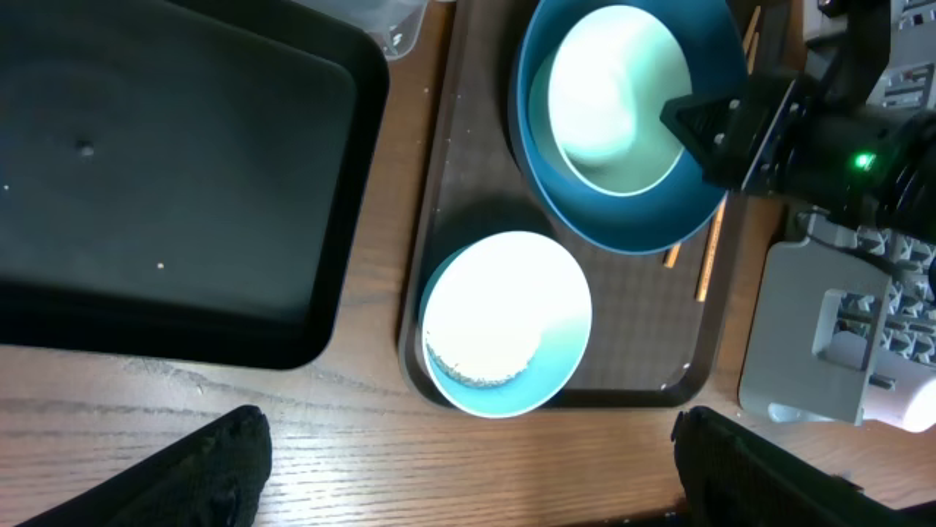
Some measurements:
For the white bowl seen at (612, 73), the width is 0.113 metres.
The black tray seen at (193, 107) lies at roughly 0.253 metres from the camera.
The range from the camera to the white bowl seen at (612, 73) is 0.346 metres.
